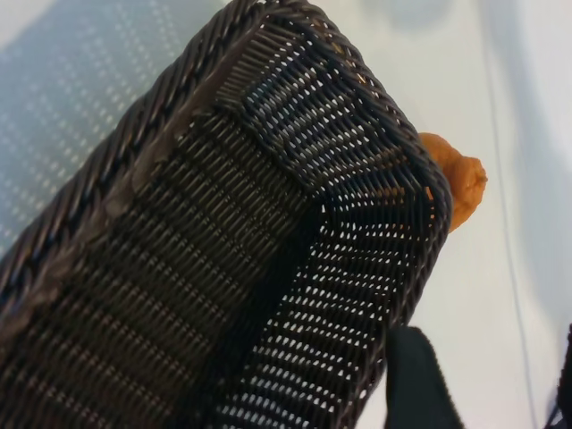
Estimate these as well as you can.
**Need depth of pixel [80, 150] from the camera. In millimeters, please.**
264 millimeters

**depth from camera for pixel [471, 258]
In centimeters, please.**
49.5 centimeters

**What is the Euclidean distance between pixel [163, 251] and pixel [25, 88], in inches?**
4.5 inches

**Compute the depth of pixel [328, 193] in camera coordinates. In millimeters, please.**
336 millimeters

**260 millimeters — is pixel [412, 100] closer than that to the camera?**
No

